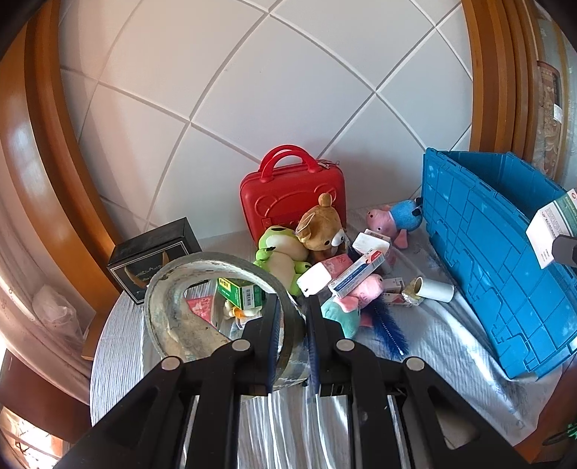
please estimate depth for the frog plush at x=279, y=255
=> 575 millimeters
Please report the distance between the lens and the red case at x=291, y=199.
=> 608 millimeters
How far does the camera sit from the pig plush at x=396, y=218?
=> 619 millimeters
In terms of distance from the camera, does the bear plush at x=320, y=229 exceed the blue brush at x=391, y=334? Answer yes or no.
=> Yes
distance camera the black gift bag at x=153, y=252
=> 541 millimeters
